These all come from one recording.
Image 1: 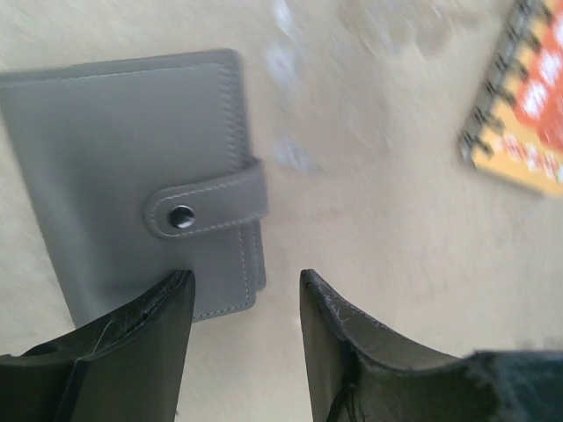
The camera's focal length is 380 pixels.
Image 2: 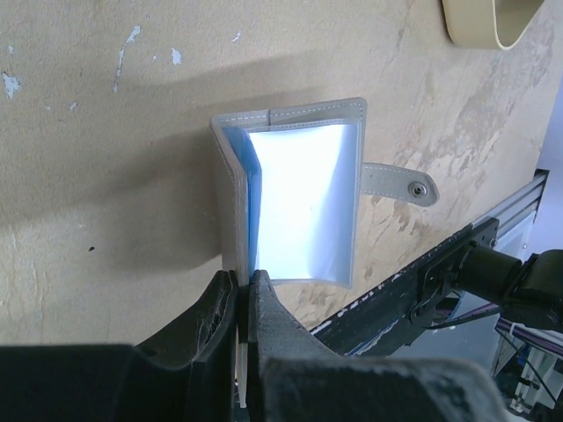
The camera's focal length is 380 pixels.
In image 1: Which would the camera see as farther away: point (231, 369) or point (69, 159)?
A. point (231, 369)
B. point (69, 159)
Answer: A. point (231, 369)
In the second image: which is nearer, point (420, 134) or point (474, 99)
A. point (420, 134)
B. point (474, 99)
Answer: A. point (420, 134)
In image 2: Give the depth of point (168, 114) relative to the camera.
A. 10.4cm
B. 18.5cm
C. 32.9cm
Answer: B. 18.5cm
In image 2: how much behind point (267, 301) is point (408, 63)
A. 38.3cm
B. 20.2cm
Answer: B. 20.2cm
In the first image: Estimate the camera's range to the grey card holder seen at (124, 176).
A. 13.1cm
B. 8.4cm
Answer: A. 13.1cm
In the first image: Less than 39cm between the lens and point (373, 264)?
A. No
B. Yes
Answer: B. Yes
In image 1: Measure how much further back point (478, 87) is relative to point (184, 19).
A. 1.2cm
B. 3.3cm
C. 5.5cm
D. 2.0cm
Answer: C. 5.5cm
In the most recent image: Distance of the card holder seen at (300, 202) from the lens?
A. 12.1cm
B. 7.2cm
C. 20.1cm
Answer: C. 20.1cm
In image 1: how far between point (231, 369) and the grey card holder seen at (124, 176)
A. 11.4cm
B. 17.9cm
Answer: A. 11.4cm
